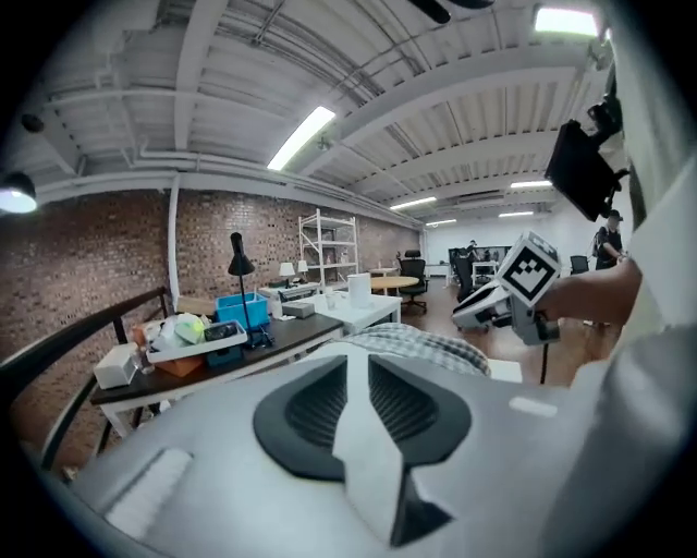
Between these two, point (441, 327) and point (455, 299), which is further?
point (455, 299)

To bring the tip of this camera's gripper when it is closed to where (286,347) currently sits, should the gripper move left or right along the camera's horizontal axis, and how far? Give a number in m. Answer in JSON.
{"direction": "left", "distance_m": 0.299}

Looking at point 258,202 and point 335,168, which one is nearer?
point 258,202

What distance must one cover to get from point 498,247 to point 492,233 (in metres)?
0.52

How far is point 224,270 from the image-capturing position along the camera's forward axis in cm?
215.3

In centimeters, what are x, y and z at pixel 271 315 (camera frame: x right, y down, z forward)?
(-55.5, 27.3, 103.2)

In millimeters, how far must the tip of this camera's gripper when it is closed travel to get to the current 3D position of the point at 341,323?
823

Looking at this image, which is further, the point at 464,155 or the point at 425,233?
the point at 425,233

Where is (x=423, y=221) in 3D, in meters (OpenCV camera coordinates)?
(2.627, -2.030, 5.806)

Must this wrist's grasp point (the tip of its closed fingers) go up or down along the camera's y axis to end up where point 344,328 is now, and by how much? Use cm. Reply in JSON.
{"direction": "down", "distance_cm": 25.4}

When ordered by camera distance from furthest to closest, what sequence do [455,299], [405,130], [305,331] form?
[455,299]
[405,130]
[305,331]

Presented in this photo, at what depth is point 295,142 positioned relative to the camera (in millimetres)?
1392

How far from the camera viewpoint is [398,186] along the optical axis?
3962 mm

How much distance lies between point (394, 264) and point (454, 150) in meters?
3.84

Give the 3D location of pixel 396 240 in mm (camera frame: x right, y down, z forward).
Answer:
(1580, -1280, 5830)

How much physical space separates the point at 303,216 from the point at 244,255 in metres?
2.77

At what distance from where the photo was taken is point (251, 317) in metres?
0.84

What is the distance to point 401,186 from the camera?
13.046 ft

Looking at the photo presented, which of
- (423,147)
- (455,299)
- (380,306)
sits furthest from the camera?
(455,299)

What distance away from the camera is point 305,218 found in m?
3.21

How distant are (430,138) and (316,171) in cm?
221.3

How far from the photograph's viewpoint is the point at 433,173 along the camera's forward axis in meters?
3.20

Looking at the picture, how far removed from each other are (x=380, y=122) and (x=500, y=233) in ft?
18.26

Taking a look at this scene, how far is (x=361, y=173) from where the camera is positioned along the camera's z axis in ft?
10.78

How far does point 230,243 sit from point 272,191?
1.22m

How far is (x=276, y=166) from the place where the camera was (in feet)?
5.77

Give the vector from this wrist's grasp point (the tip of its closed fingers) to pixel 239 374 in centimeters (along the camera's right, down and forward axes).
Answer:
(-44.9, 32.9, 39.3)
